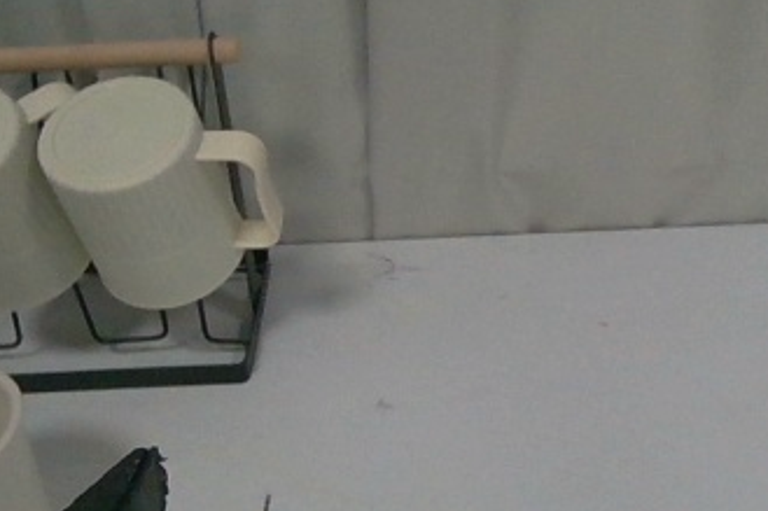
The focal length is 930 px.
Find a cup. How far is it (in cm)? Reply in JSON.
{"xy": [131, 162], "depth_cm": 42.4}
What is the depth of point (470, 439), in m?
0.479
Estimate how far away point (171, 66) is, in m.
0.488
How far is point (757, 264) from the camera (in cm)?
61.7
